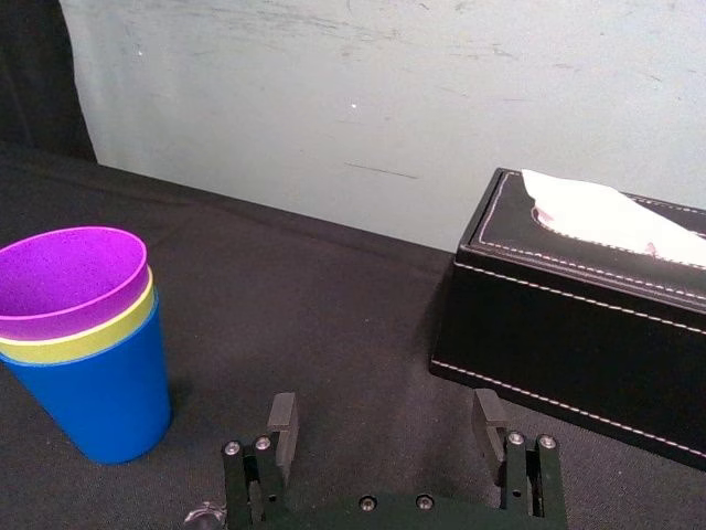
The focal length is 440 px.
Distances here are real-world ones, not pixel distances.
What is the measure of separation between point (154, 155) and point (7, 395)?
69.6 centimetres

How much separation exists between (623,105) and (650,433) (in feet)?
1.345

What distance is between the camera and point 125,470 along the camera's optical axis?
21.2 cm

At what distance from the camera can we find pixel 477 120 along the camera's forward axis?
56.7cm

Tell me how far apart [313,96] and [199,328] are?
45.9 cm

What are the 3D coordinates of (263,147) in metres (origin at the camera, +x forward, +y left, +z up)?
(0.725, 0.157, 0.208)

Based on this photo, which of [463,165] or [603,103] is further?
[463,165]

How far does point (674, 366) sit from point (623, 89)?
1.328 feet

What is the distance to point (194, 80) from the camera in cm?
71.2

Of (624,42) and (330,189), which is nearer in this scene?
(624,42)

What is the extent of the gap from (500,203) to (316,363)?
0.499 feet

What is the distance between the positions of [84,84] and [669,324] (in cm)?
98.4

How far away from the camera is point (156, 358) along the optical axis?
19.8cm

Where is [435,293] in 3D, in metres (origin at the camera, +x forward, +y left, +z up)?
(0.344, -0.062, -0.017)

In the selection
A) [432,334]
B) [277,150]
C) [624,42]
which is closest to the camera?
[432,334]

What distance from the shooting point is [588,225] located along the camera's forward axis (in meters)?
0.238

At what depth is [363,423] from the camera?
0.243 metres

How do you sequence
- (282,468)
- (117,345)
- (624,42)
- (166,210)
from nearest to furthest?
(282,468)
(117,345)
(166,210)
(624,42)

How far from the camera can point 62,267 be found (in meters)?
0.197

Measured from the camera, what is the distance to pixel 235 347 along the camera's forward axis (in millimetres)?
285

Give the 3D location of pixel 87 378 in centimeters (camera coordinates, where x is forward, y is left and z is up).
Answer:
(16.8, 10.5, -4.1)

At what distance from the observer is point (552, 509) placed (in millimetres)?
131

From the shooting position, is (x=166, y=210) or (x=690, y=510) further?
(x=166, y=210)
